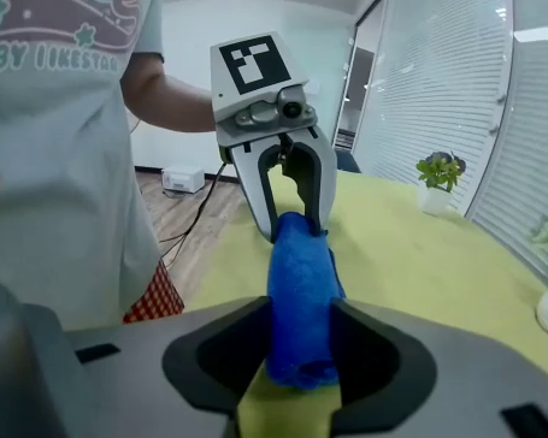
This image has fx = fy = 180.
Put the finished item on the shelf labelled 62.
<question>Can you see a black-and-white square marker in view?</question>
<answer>Yes, there is a black-and-white square marker in view.</answer>
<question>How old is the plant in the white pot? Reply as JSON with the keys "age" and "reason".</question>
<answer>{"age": null, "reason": "The plant's age can't be told from a photo."}</answer>
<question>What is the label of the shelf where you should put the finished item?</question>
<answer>Shelf 62</answer>
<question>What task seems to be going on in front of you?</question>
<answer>A rolled-up blue cloth seems to be being handled with two grippers, perhaps to fold it or pass it over.</answer>
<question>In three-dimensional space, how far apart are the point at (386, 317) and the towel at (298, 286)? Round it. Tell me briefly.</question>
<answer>Around 0.06 metres.</answer>
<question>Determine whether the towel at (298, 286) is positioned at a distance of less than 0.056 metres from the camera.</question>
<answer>nope</answer>
